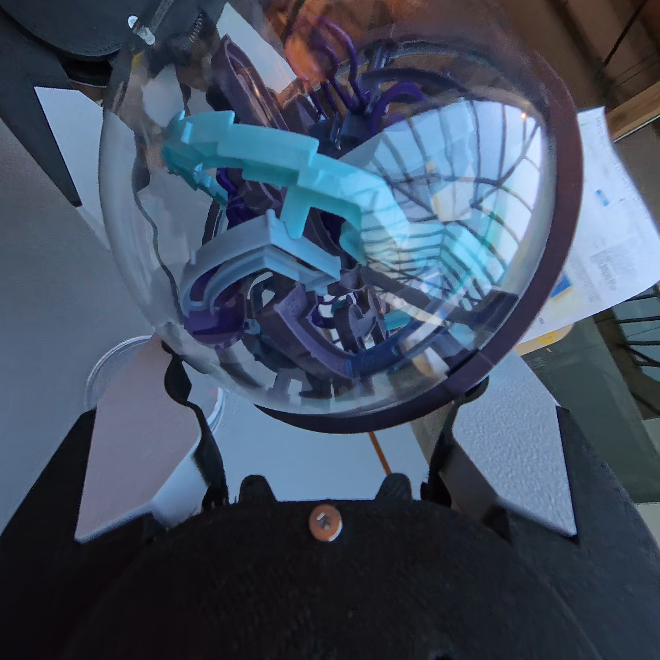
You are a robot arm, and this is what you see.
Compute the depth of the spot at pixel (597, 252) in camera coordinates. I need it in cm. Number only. 38.8
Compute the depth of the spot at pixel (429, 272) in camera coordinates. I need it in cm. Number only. 7.7
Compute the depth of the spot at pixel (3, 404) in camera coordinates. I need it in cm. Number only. 16.7
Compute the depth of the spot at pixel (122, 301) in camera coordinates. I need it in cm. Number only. 24.4
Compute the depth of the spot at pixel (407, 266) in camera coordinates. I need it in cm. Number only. 7.6
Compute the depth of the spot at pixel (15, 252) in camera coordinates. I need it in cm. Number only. 20.0
